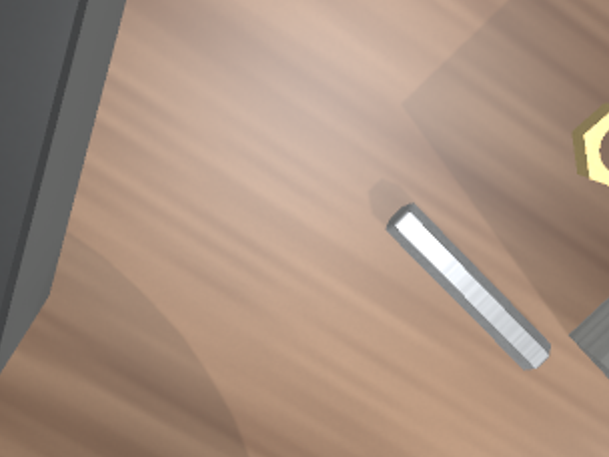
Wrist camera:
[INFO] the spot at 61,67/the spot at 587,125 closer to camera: The spot at 61,67.
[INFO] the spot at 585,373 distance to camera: 0.198 metres.
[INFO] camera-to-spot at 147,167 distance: 0.186 metres.
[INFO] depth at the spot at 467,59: 0.187 metres.
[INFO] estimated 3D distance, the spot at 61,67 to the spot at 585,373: 0.114 metres.
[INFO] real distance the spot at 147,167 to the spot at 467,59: 0.056 metres.
